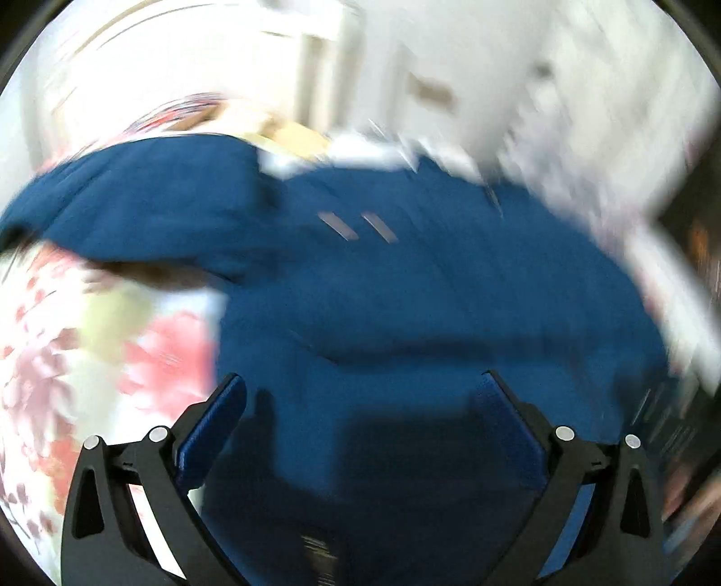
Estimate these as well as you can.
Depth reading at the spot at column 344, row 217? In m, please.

0.24 metres.

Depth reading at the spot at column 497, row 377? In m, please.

0.10 metres.

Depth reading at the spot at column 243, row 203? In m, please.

0.18 metres.

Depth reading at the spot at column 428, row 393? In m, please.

0.15 metres.

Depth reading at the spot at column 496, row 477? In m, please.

0.11 metres.

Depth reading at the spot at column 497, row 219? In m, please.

0.29 metres.

